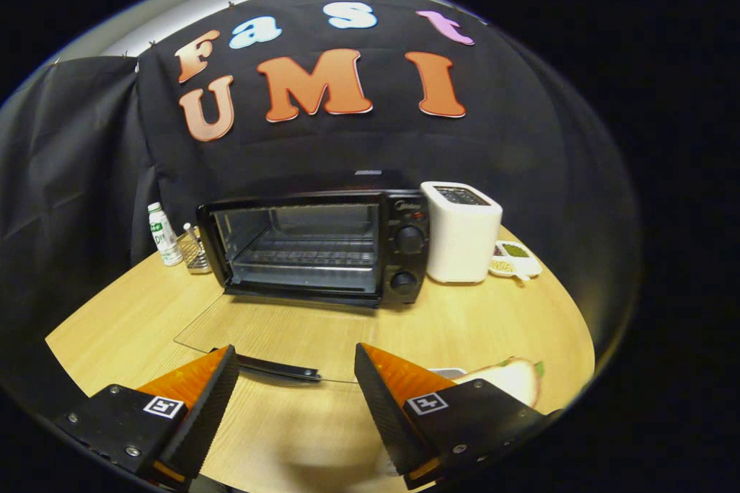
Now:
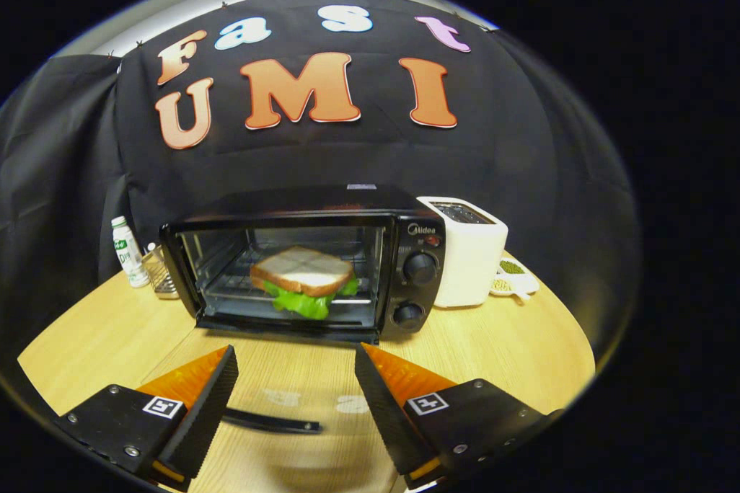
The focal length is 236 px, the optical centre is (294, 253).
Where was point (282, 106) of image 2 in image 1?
[299, 100]
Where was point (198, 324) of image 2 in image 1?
[226, 291]
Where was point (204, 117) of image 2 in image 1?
[227, 111]
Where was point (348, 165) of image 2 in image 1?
[362, 154]
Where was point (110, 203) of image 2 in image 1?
[141, 192]
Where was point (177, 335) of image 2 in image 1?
[205, 304]
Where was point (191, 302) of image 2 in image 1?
[221, 272]
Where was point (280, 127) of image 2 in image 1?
[298, 120]
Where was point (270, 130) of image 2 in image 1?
[289, 122]
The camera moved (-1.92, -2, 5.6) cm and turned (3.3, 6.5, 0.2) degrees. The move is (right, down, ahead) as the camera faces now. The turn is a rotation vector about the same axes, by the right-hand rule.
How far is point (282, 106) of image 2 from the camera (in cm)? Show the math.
Match in image 1: (299, 100)
Lens distortion: too large to triangulate
Estimated depth ≈ 55.7 cm
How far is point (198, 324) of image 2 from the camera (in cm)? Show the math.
Match in image 1: (226, 291)
Lens distortion: too large to triangulate
Estimated depth ≈ 29.0 cm
